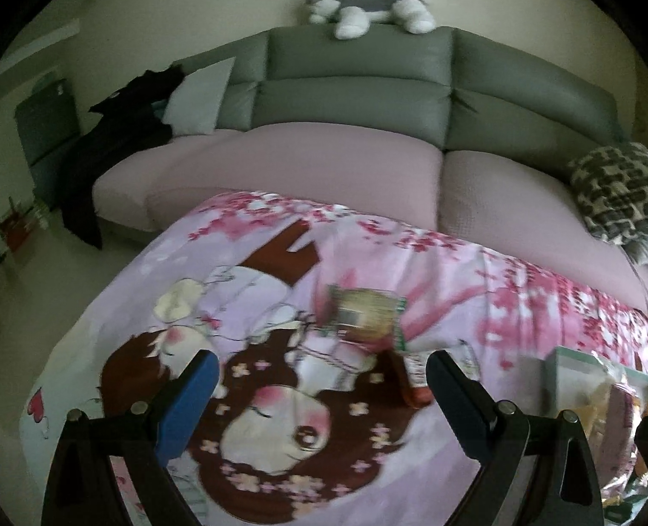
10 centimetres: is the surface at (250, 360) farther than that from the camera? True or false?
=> True
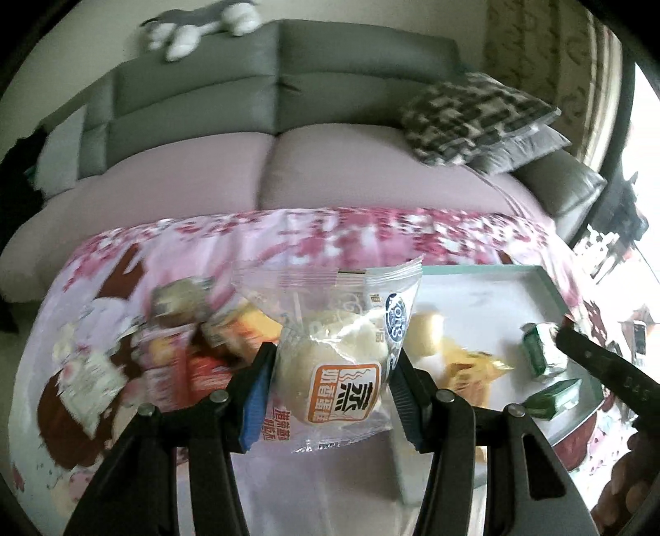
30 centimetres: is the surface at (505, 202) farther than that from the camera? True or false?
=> True
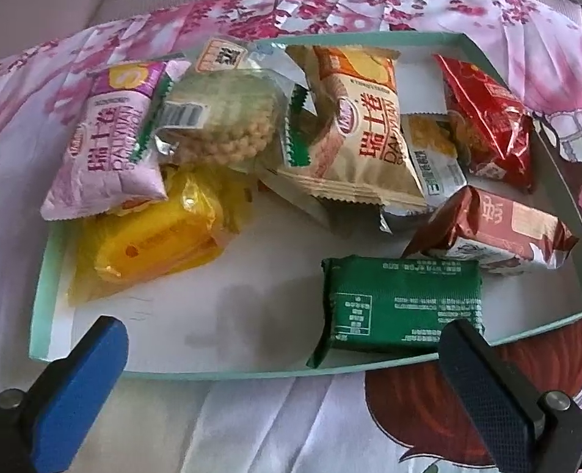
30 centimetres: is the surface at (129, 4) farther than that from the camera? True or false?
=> True
